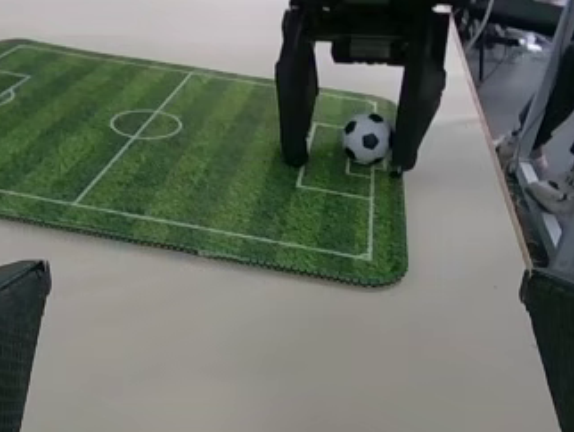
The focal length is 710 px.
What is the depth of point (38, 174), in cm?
26.7
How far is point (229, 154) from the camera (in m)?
0.302
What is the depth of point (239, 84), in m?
0.385
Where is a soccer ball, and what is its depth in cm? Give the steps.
Pixel: (366, 134)
Edges: (348, 156), (384, 121)
Span in pixels = √((384 - 348)² + (156 - 121)²) = 50 px
True span ≈ 2.2 cm
Depth = focal length · true span / span in pixels = 710 · 2.2 / 50 = 31.2 cm
